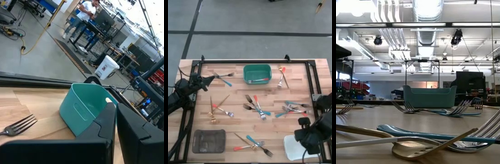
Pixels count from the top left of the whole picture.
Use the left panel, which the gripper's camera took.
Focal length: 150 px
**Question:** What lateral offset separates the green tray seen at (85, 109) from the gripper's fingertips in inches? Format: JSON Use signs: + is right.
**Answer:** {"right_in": -1.9}

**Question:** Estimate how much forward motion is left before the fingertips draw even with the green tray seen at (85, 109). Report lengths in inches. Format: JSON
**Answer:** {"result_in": 7.4}

